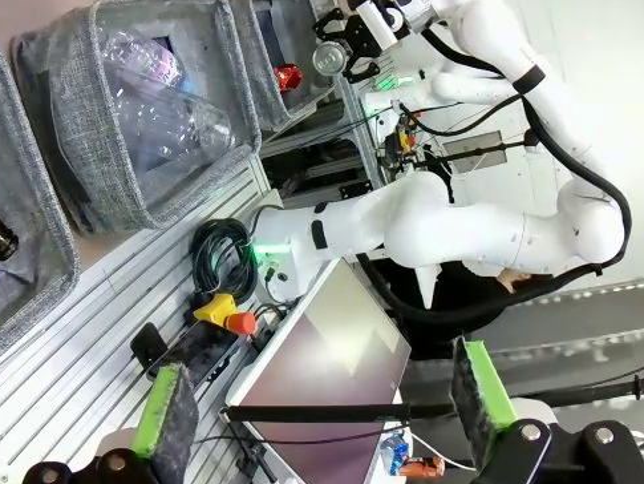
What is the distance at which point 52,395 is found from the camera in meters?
0.507

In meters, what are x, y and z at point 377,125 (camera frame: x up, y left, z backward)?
(0.484, -0.234, -1.960)

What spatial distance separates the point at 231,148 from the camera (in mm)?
636

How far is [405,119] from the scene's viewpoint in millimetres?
2103

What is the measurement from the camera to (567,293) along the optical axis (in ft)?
11.941

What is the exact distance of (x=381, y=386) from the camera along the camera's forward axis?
3.745 feet

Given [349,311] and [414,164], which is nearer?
[349,311]

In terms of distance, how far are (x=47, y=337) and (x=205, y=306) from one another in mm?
304

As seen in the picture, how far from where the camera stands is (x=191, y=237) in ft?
2.711

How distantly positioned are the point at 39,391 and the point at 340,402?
2.130ft

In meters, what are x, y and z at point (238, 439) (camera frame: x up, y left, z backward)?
(-0.338, 0.141, -0.769)

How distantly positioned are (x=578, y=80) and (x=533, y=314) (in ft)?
5.904

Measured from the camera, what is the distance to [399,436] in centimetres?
125.0

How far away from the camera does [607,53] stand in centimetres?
279.2

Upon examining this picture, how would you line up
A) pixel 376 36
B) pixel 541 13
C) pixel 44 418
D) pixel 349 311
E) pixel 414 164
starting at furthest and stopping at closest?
pixel 541 13
pixel 414 164
pixel 349 311
pixel 376 36
pixel 44 418

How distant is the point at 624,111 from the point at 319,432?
3.273 m

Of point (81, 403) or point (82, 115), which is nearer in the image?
point (82, 115)

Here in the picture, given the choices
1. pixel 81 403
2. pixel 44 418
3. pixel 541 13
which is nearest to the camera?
pixel 44 418

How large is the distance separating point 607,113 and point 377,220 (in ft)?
9.945

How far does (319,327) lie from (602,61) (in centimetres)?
303.6

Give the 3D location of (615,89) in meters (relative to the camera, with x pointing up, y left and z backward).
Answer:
(1.081, -2.112, -2.886)

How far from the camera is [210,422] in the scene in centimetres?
76.7
